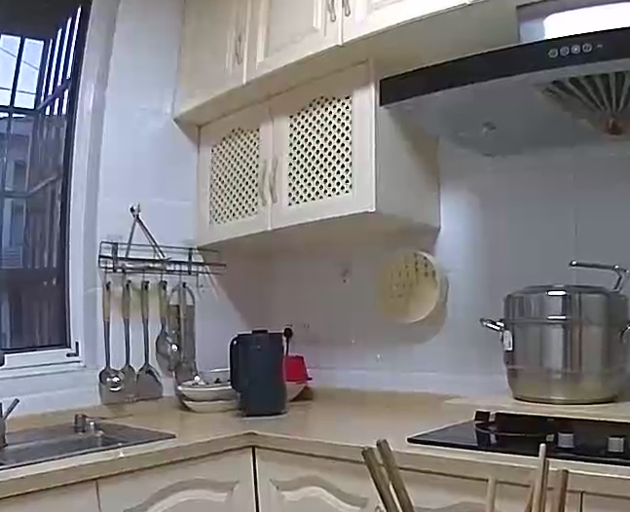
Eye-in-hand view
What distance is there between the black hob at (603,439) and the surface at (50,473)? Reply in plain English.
That's roughly 3.5 feet.
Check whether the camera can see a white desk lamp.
No
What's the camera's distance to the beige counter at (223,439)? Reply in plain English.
Estimated at 4.4 feet.
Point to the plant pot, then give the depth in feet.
This photo doesn't show any plant pot.
